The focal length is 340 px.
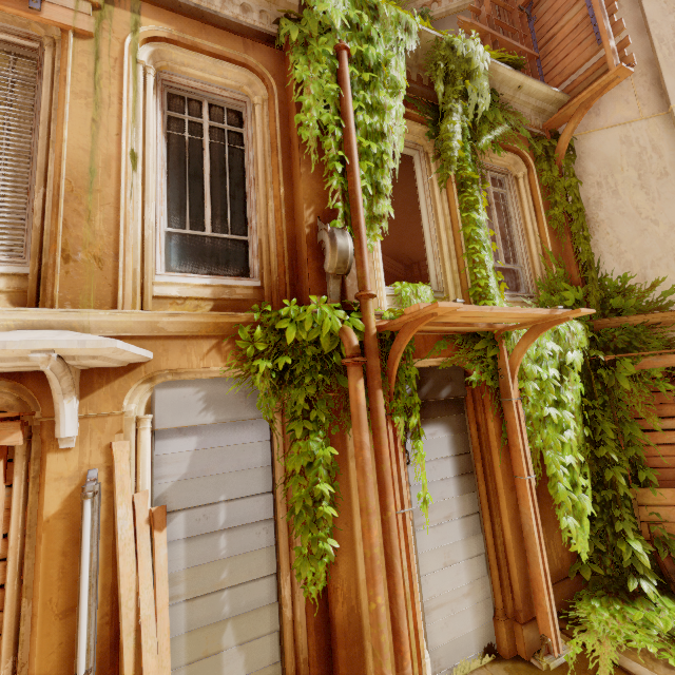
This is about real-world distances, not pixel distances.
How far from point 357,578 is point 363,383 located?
204 centimetres

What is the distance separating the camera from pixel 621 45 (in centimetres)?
581

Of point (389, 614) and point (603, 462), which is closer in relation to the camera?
point (389, 614)

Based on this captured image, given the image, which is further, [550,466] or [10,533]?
[550,466]

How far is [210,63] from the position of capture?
4340mm

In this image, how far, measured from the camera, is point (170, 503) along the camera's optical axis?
3.37m

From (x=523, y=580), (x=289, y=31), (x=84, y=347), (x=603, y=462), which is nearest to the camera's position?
(x=84, y=347)

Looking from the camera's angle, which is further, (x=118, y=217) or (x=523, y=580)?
(x=523, y=580)

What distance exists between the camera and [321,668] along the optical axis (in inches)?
135

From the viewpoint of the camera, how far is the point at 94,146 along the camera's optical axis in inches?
138

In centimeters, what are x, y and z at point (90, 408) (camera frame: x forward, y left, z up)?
(304, 223, -64)

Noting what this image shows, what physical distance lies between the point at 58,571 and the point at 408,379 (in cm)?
373

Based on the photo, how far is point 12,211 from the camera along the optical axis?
3328 millimetres

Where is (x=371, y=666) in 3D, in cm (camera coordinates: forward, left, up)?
(341, -35, -332)

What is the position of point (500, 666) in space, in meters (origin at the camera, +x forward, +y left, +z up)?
(4.36, -2.10, -4.24)

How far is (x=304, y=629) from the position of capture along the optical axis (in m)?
3.52

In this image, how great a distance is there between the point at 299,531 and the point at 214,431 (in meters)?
1.34

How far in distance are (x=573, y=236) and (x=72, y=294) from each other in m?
7.84

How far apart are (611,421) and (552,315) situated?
9.90 ft

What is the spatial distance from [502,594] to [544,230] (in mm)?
6137

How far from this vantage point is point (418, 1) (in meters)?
8.04

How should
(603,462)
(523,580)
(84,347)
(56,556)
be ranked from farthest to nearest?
(603,462), (523,580), (56,556), (84,347)

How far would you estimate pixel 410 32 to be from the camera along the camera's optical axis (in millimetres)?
4930
